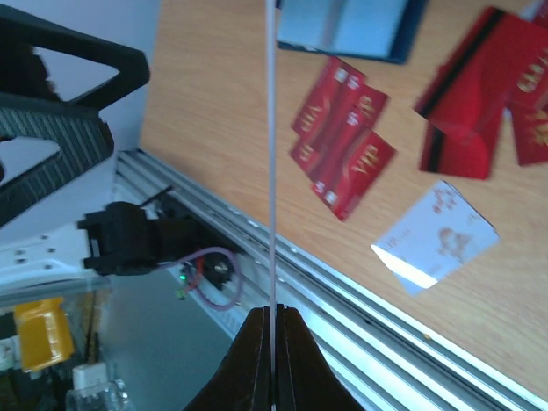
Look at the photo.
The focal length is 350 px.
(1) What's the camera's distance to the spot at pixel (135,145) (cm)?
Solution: 72.2 centimeters
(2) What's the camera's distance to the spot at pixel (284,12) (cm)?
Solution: 35.7 centimeters
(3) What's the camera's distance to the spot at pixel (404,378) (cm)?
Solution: 29.9 centimeters
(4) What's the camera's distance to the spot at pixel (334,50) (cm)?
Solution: 32.8 centimeters
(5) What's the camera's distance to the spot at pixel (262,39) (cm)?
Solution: 41.0 centimeters
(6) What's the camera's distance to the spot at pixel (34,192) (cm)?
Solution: 11.7 centimeters
